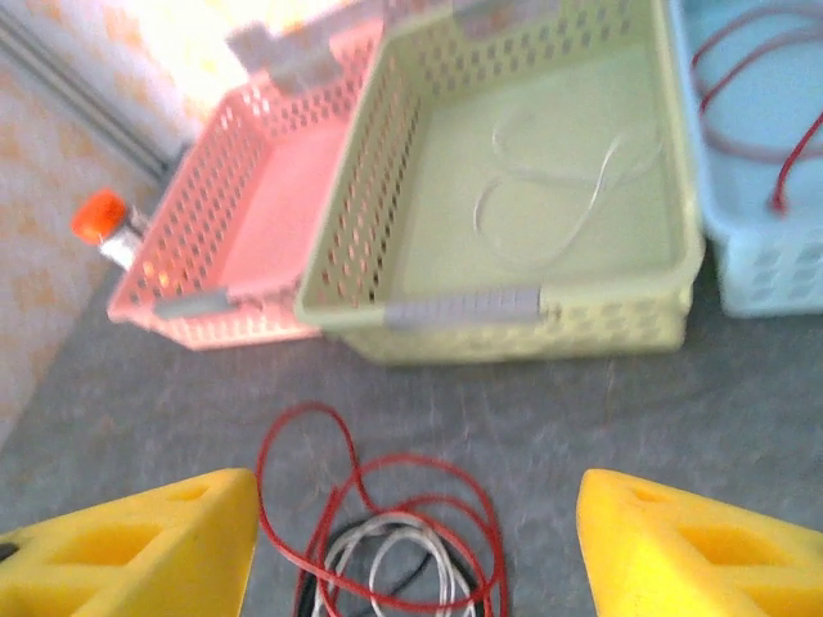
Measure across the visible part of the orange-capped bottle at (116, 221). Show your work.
Real size ~ 4.8 cm
Endpoints: (98, 246), (128, 205)
Apparent size = sqrt((128 - 98)**2 + (246 - 205)**2) = 51 px
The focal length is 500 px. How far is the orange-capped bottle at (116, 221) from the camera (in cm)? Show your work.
Depth = focal length * real size / apparent size = 500 * 4.8 / 51 = 47.1 cm
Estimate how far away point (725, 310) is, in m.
0.262
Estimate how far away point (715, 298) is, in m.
0.268
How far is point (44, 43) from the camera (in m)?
0.645
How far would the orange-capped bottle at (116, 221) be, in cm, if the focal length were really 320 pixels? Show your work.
Depth = focal length * real size / apparent size = 320 * 4.8 / 51 = 30.1 cm
